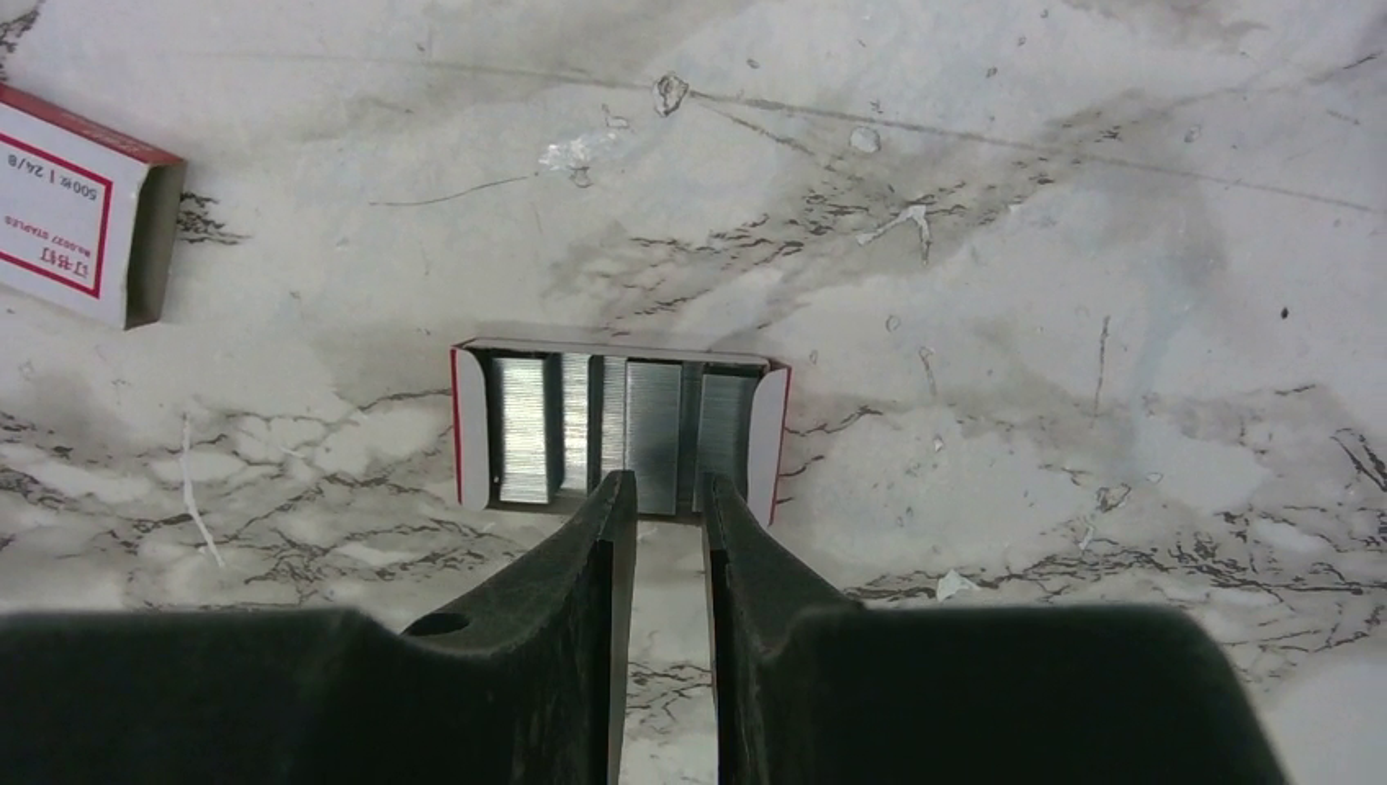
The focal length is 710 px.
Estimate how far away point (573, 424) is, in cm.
16.3
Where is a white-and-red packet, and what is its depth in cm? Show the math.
Position in the image: (89, 183)
Edges: (61, 304), (94, 123)
Size in the image = √((94 − 61)² + (304 − 123)²) = 184 px
Physical size ≈ 4.0 cm
Depth = focal length × physical size ÷ size in the image = 710 × 4.0 ÷ 184 = 15.4 cm
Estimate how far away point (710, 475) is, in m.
0.150
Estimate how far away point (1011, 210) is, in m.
0.149
